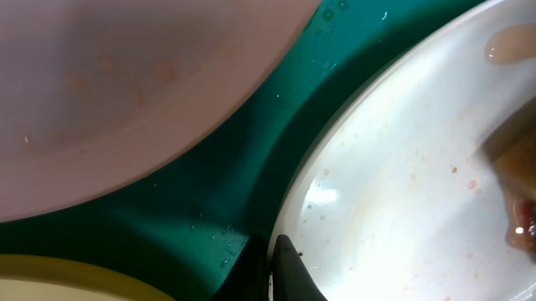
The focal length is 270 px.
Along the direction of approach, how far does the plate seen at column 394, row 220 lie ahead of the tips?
14 mm.
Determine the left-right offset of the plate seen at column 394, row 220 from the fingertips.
Right: 50 mm.
